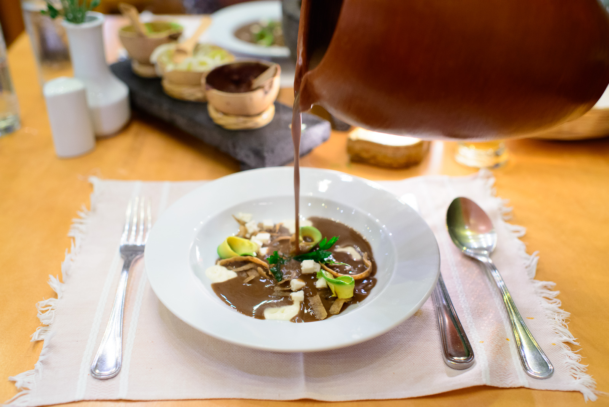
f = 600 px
[request] Which is the more faraway one, the silver fork or the wooden bowl at (x=185, y=77)?
[reply] wooden bowl
[request] Can you estimate how long the white ceramic vase is (centimeters)? Just the number.
[reply] 13.6
[request] How broad is the wooden bowl at (x=185, y=77) (centimeters)? Just the number.
[reply] 8.6
[request] The white ceramic vase is how far from the camera (centimeters)? Just the number.
[reply] 66.5
